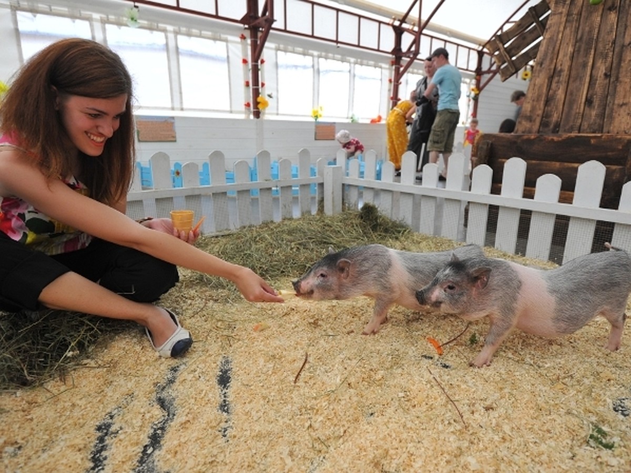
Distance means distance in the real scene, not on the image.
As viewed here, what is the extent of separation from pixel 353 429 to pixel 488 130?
1407 cm

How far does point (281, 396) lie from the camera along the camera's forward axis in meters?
1.38

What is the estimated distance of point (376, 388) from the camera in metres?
1.40

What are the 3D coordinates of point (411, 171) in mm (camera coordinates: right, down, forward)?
(838, -567, 3369)

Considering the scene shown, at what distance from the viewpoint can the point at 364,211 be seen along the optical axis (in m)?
3.30

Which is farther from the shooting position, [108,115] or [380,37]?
[380,37]

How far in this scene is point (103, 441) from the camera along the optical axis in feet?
3.95

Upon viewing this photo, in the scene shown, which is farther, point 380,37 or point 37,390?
point 380,37

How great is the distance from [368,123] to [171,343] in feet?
28.3

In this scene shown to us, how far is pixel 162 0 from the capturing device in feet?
19.3

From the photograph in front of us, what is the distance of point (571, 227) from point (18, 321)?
318 centimetres

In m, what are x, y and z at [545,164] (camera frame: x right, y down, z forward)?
(1.76, -0.55, 2.96)

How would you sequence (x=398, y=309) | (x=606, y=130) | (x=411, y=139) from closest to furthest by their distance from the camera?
(x=398, y=309), (x=606, y=130), (x=411, y=139)

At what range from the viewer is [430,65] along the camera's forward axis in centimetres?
512

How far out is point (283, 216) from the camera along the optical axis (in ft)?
11.9

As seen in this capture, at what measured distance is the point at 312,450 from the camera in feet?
3.79

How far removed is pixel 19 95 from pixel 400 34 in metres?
9.00

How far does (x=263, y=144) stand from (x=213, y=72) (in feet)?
5.01

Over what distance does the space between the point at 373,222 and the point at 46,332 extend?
7.84ft

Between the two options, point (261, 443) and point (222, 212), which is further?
point (222, 212)

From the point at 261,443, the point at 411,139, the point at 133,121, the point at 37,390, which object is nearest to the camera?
the point at 261,443

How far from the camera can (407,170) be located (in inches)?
133

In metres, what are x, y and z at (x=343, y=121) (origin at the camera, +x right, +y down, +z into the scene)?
(0.66, -2.70, 9.02)
